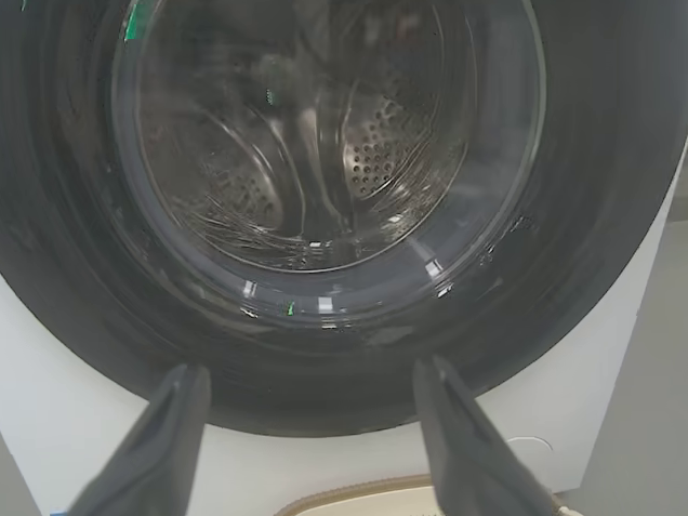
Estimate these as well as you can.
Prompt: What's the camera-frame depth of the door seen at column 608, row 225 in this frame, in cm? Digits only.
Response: 38.4

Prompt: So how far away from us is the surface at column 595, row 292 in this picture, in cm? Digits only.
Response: 40.4

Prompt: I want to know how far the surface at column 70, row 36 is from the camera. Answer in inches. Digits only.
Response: 11.5

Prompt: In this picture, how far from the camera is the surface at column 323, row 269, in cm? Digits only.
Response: 44.4

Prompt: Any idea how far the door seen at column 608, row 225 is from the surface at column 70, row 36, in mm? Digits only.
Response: 368

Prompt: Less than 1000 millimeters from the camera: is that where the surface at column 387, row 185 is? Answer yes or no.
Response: yes

